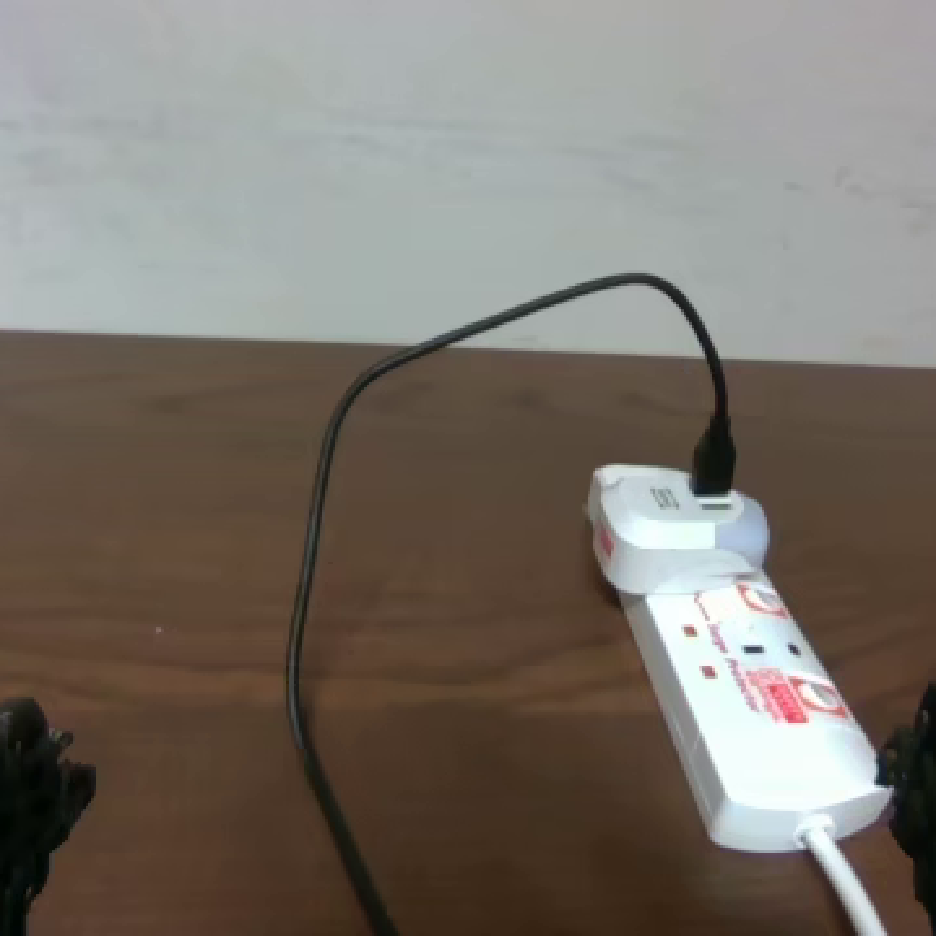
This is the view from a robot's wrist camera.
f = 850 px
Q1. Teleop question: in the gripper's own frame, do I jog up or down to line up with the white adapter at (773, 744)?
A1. down

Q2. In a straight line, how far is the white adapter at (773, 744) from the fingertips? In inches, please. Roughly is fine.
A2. about 9 inches

